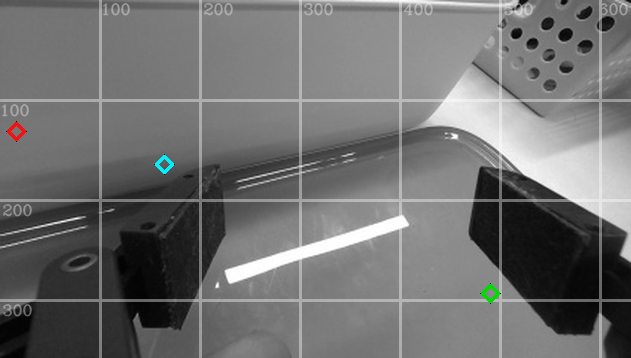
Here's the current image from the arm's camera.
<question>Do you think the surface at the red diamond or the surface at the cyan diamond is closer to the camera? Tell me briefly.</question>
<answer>Going with the surface at the red diamond.</answer>
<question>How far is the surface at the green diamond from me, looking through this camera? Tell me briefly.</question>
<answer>Roughly 13.9 cm from the viewpoint.</answer>
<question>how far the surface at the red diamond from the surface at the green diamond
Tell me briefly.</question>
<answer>It comes to 17.4 cm.</answer>
